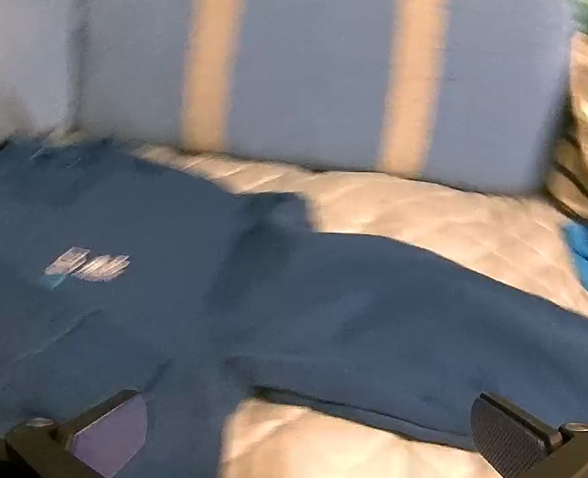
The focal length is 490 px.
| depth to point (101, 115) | 56.5 centimetres |
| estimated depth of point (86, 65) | 54.3 centimetres |
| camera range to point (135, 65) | 53.2 centimetres |
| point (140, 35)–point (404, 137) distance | 31.3 centimetres |
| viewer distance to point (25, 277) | 34.2 centimetres |
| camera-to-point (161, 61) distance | 52.6 centimetres |
